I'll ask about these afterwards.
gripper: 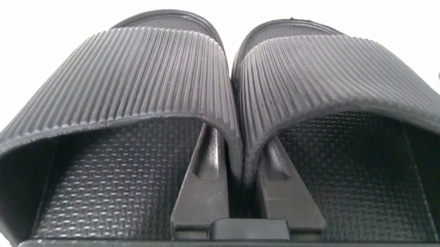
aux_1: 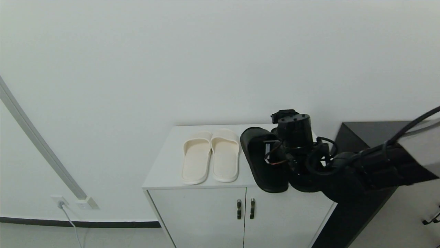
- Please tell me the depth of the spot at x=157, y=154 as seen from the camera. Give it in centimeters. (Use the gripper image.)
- 9.9 cm.
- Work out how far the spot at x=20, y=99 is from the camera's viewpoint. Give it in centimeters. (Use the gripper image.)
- 25.4 cm.
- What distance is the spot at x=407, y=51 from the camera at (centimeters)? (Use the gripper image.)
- 25.6 cm.
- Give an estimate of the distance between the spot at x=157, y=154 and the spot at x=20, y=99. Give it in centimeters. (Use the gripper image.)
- 25.5 cm.
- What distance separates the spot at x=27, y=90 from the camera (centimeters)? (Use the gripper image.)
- 26.4 cm.
